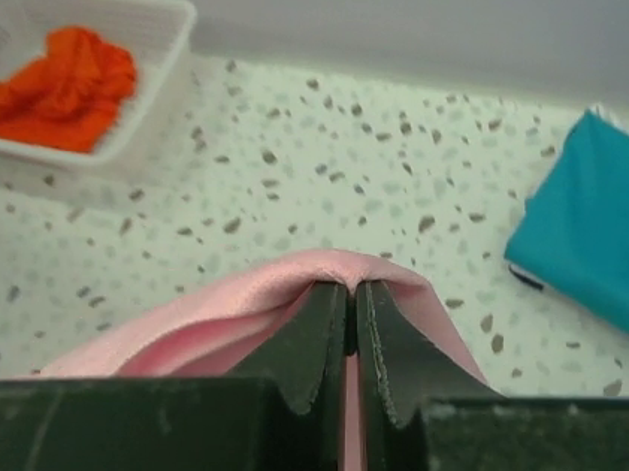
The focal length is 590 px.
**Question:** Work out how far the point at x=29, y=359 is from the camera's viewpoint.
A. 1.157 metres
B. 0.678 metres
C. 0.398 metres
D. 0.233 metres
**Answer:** B

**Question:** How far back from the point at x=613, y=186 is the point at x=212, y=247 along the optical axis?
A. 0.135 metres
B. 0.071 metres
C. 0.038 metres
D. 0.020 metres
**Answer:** A

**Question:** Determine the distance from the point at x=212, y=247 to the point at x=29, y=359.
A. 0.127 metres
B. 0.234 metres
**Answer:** B

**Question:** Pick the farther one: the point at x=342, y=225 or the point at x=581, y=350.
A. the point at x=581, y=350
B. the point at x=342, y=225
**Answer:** B

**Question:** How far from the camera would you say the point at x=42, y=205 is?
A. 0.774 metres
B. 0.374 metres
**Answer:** A

